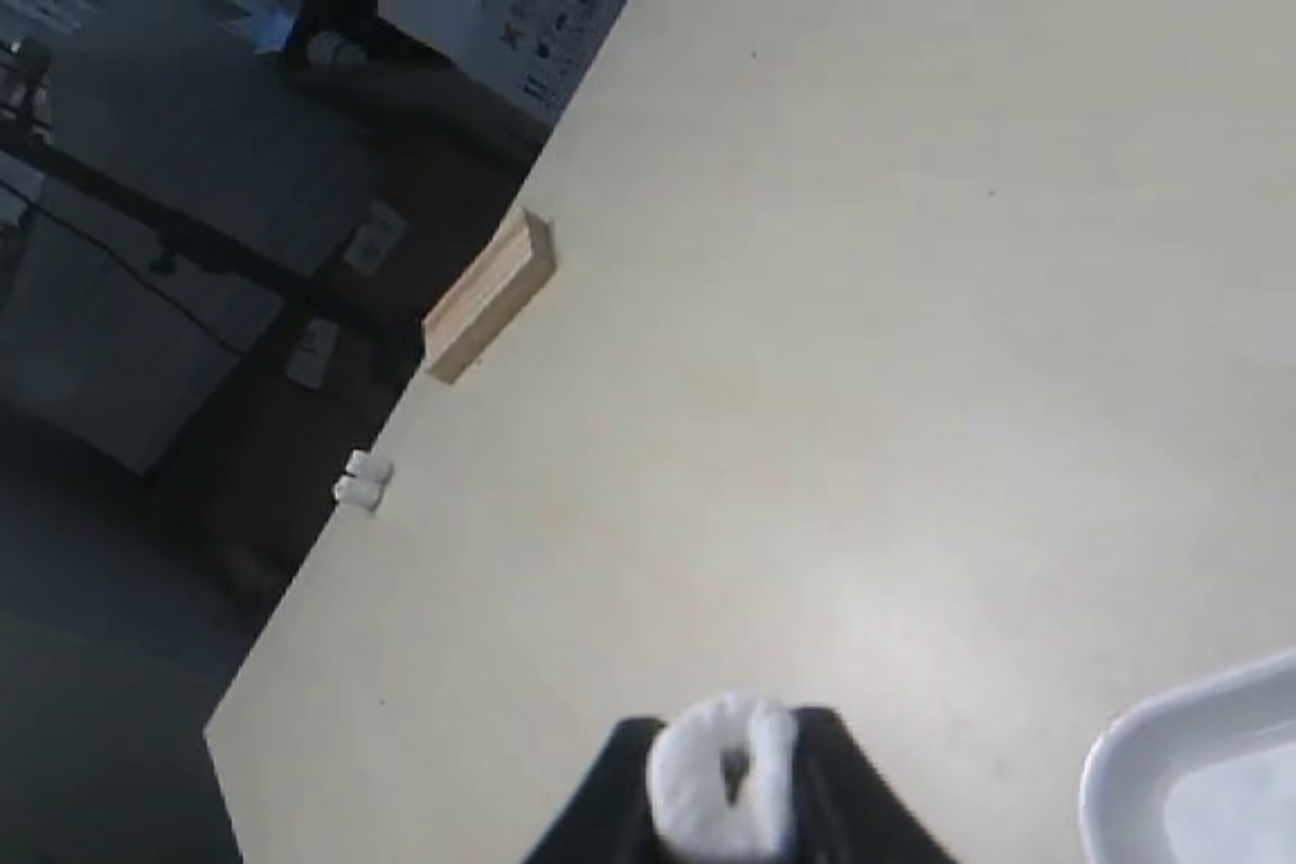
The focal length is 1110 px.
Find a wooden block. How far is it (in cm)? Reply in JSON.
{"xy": [491, 295], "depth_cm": 70.2}
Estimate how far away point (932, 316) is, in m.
0.425
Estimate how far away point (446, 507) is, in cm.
66.7
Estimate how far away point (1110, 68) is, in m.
0.410
